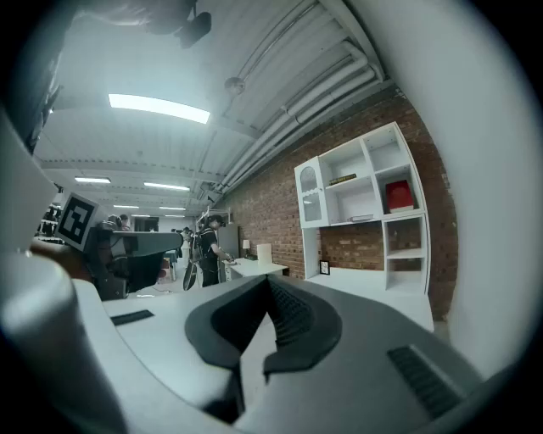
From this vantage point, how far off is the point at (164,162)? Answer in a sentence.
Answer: The distance from the camera to the point at (164,162) is 240 cm.
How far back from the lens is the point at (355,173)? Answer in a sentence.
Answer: The camera is separated from the point at (355,173) by 104 cm.
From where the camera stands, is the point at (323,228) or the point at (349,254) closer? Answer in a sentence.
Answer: When the point at (323,228) and the point at (349,254) are compared by distance to the camera, the closer is the point at (349,254).
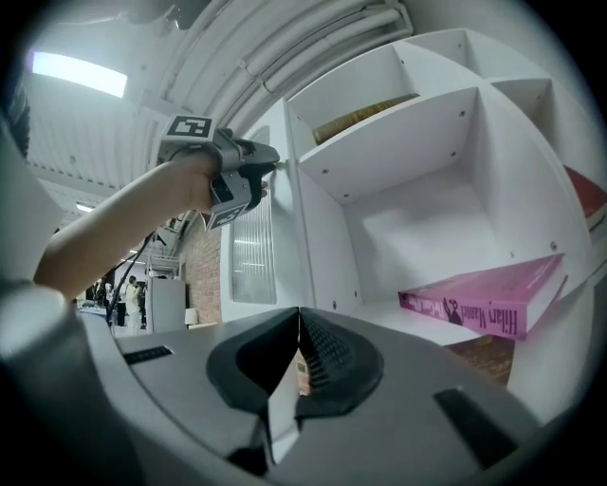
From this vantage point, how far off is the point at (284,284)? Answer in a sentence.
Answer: The distance from the camera to the point at (284,284) is 21 cm.
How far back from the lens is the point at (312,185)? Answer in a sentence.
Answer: The camera is separated from the point at (312,185) by 30 cm.
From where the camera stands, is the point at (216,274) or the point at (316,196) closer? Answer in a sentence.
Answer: When the point at (216,274) and the point at (316,196) are compared by distance to the camera, the closer is the point at (316,196).
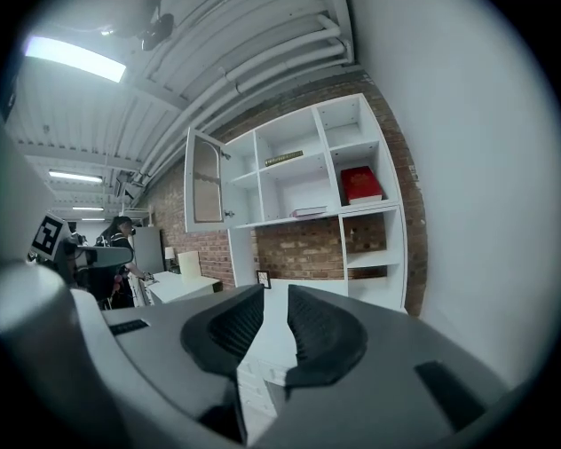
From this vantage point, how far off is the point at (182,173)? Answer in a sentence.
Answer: The distance from the camera to the point at (182,173) is 168 cm.
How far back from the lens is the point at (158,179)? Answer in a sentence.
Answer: The camera is separated from the point at (158,179) by 214 cm.
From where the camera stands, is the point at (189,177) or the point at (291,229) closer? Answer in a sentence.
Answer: When the point at (189,177) and the point at (291,229) are compared by distance to the camera, the closer is the point at (189,177).
